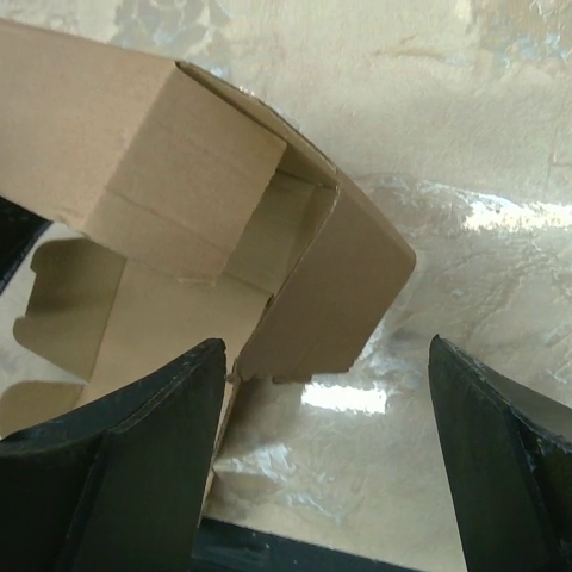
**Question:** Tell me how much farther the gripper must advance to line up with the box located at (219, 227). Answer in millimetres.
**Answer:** I'd say 29 mm.

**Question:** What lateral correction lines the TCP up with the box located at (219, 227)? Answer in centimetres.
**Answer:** Probably 3.3 cm left.

